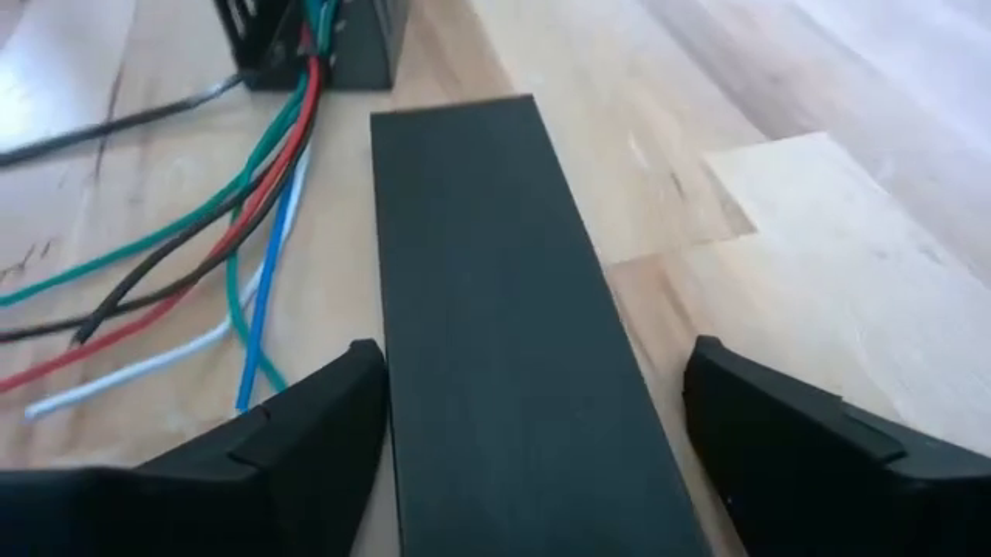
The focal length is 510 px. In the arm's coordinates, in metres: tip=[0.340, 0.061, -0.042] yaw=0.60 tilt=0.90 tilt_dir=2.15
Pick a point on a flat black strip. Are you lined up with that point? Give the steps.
Flat black strip: at (496, 294)
Where the gripper would land if lowered straight down: (543, 366)
Offset right in the image: about -0.010 m
Offset up in the image: about 0.010 m
Image right, in the arm's axes = (cos(yaw), sin(yaw)) = (cos(0.60), sin(0.60)) = (0.825, 0.565)
Image up, in the arm's axes = (-sin(yaw), cos(yaw)) = (-0.565, 0.825)
Move = offset right * image right + offset up * image up = -0.010 * (0.825, 0.565) + 0.010 * (-0.565, 0.825) = (-0.014, 0.003) m
New position = tip + move = (0.340, 0.061) + (-0.014, 0.003) = (0.326, 0.064) m
Distance to move = sqrt((-0.014)^2 + 0.003^2) = 0.014 m
Lined up (within 0.02 m)? 0.014 < 0.02, so yes
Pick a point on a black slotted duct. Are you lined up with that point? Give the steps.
Black slotted duct: at (366, 47)
Where the gripper would land if lowered straight down: (543, 366)
Offset right in the image: about -0.048 m
Offset up in the image: about 0.091 m
Image right, in the arm's axes = (cos(yaw), sin(yaw)) = (cos(0.60), sin(0.60)) = (0.825, 0.565)
Image up, in the arm's axes = (-sin(yaw), cos(yaw)) = (-0.565, 0.825)
Move = offset right * image right + offset up * image up = -0.048 * (0.825, 0.565) + 0.091 * (-0.565, 0.825) = (-0.091, 0.048) m
New position = tip + move = (0.340, 0.061) + (-0.091, 0.048) = (0.249, 0.109) m
Distance to move = sqrt((-0.091)^2 + 0.048^2) = 0.103 m
Lined up (within 0.02 m)? 0.103 >= 0.02, so no
